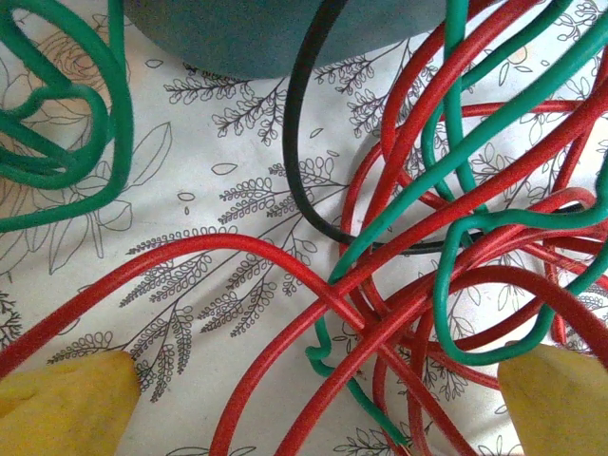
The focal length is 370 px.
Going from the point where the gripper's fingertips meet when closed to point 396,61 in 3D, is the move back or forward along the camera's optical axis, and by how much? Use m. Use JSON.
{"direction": "forward", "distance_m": 0.024}

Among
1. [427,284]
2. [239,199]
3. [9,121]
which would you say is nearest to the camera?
[9,121]

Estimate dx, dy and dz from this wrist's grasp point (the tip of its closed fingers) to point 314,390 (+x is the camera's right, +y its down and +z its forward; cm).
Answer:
(0.0, 1.0, 0.7)

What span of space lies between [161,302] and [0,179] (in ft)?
0.172

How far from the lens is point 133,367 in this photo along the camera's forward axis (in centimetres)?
9.5

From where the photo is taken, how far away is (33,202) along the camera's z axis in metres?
0.096

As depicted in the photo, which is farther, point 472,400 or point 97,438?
point 472,400

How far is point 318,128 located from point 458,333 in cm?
7.4

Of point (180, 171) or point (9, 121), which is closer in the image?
point (9, 121)

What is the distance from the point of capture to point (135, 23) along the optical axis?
90 millimetres

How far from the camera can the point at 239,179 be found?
10.5 cm

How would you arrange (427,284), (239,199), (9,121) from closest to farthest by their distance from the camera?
(9,121) → (427,284) → (239,199)

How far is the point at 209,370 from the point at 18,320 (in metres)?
0.049

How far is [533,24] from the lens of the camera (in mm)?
76

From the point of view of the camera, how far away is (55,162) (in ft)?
0.296

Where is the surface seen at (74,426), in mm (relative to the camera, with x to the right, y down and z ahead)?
(-47, 39, 73)

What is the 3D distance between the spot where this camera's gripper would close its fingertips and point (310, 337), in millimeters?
10

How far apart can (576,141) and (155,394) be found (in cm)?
14.7

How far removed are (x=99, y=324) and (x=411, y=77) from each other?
95mm

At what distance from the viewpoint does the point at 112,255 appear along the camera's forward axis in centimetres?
9.8

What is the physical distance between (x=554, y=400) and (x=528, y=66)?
0.353 ft

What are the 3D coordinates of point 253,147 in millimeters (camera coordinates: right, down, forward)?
(-16, -23, 107)

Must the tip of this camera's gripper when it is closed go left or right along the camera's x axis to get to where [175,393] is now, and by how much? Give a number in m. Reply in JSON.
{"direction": "left", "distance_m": 0.036}

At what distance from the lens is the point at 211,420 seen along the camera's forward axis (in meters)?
0.096

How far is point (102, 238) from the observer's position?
98 millimetres

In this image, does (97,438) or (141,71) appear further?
(141,71)

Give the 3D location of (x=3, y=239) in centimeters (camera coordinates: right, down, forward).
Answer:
(-7.8, 0.3, 9.4)
